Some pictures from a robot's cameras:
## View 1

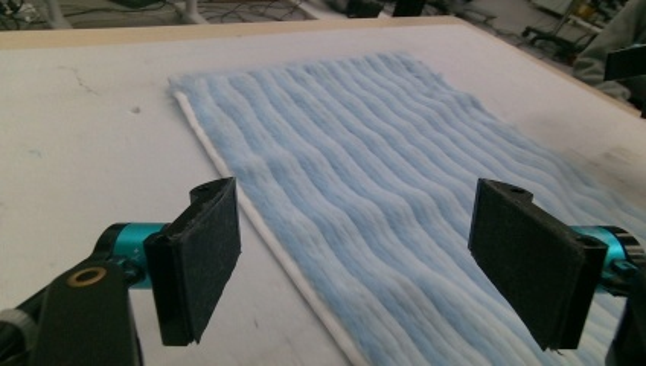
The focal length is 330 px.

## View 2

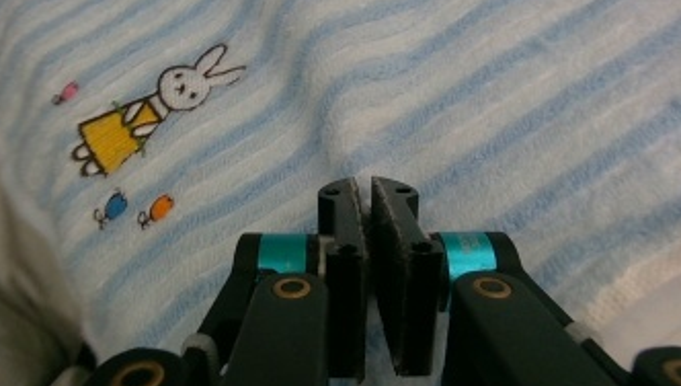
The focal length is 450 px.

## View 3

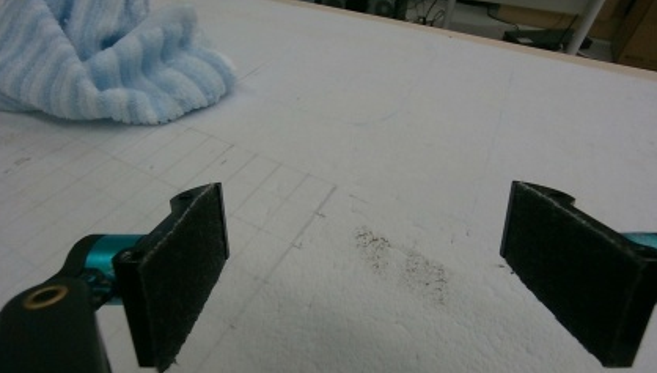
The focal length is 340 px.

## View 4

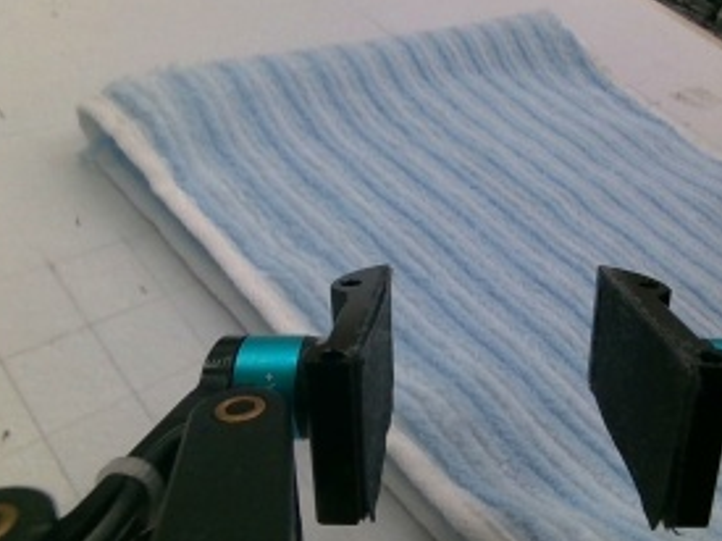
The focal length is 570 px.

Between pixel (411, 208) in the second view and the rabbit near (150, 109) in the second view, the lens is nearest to pixel (411, 208) in the second view.
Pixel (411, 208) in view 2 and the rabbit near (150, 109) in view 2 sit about 0.122 m from each other.
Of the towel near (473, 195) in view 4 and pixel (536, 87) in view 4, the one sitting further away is pixel (536, 87) in view 4.
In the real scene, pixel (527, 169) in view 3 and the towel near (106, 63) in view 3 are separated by 0.283 m, point to point.
